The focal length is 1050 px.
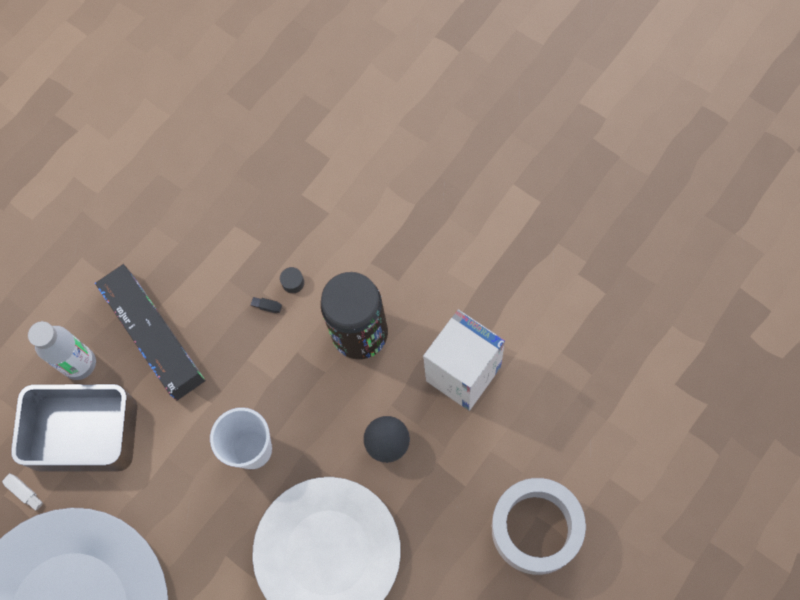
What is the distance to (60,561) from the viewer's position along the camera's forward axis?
1270 mm

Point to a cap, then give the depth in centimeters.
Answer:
(292, 280), 135.5 centimeters

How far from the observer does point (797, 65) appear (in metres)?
1.440

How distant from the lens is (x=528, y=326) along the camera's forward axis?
4.395 feet

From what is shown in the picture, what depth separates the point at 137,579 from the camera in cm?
125.2

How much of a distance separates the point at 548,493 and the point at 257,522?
35.5 cm

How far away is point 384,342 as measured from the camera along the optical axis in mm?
1329

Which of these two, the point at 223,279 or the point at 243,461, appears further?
the point at 223,279

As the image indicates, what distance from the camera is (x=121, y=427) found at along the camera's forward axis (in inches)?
50.07

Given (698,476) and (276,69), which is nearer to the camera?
(698,476)

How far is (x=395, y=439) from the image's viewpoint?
1247 millimetres

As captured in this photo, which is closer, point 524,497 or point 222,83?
point 524,497

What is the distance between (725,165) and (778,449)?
38.3 centimetres

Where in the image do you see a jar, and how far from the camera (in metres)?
[354,315], 1.208 metres

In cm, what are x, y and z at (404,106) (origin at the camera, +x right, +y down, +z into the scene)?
(0.6, -26.8, 145.1)

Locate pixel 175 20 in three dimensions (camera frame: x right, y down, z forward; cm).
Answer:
(-32.5, -40.5, 151.5)

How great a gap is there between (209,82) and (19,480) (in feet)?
1.958

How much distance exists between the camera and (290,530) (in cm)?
126.7

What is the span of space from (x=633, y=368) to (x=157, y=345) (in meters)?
0.599
